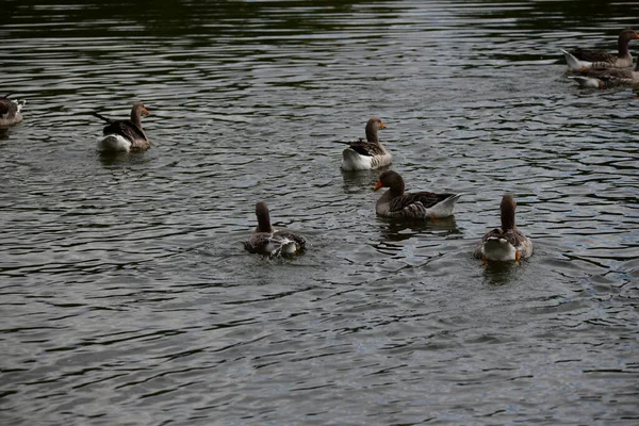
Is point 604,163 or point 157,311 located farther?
point 604,163

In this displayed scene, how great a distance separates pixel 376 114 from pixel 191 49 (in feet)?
38.7

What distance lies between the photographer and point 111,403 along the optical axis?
11.4 m

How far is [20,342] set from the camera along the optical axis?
1301 cm

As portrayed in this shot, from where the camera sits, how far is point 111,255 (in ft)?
53.2

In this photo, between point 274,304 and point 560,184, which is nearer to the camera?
point 274,304

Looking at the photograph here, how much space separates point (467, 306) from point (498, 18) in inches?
1125

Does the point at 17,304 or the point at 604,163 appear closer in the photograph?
the point at 17,304

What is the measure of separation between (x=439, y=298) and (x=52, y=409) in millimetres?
4954

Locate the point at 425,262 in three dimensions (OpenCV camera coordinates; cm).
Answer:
(146, 68, 1555)

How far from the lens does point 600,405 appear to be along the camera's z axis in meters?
11.0

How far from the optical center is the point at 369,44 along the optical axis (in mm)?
36031

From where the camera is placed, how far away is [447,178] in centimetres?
2030

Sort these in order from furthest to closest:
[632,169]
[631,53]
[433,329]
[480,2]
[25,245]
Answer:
[480,2]
[631,53]
[632,169]
[25,245]
[433,329]

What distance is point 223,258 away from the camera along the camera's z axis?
1595 centimetres

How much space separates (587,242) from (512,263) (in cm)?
169

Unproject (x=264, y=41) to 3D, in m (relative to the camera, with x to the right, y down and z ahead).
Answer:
(-1.80, -5.63, 36.94)

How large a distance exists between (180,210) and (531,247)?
235 inches

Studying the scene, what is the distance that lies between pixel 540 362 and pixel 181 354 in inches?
155

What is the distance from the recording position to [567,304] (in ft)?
44.5

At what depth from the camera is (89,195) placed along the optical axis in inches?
779

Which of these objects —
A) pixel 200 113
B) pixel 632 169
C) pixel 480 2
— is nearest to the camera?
pixel 632 169

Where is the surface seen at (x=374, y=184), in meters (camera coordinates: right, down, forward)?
(1.01, -0.52, 20.75)
